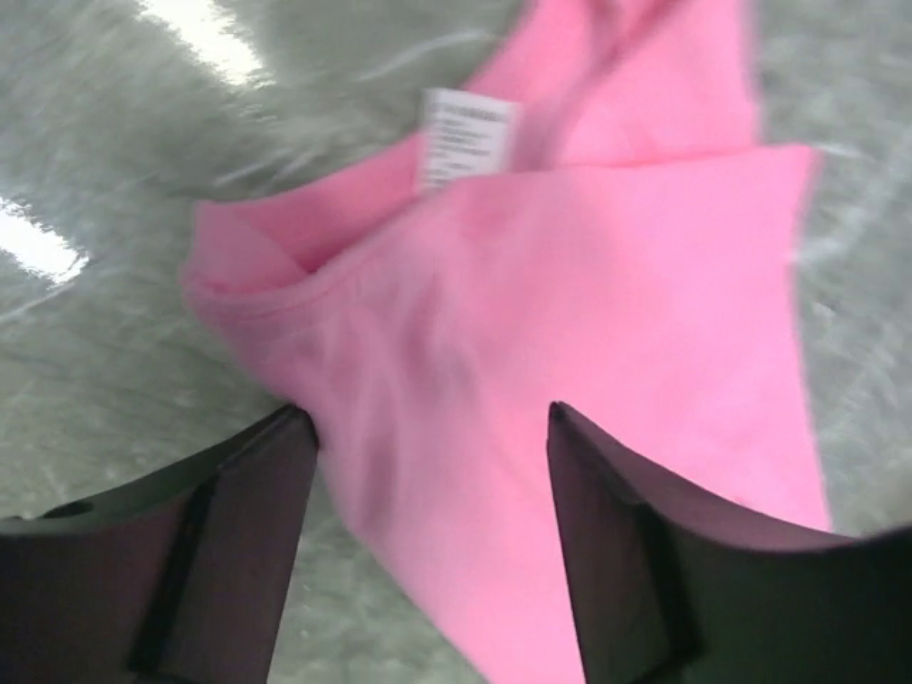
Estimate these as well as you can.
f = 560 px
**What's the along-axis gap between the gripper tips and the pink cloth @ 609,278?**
Approx. 8.9 centimeters.

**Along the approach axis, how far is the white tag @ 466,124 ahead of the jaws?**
Around 9.2 centimeters forward.

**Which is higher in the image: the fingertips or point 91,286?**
In the image, point 91,286 appears higher than the fingertips.

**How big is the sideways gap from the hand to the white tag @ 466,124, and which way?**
Just about 0.9 centimeters right.

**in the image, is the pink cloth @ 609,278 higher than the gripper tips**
Yes.

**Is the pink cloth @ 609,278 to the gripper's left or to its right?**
Looks like right.

